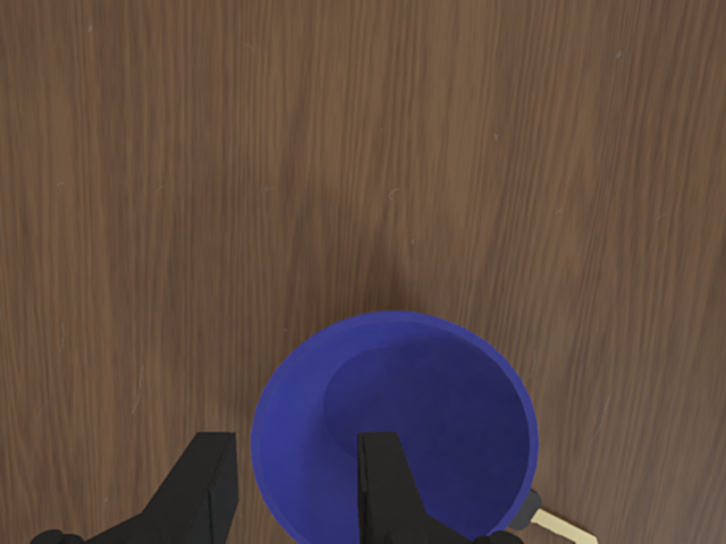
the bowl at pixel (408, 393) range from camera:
0.19 m
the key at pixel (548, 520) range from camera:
0.21 m
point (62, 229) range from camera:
0.18 m
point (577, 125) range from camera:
0.18 m
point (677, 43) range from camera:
0.18 m
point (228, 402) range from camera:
0.20 m
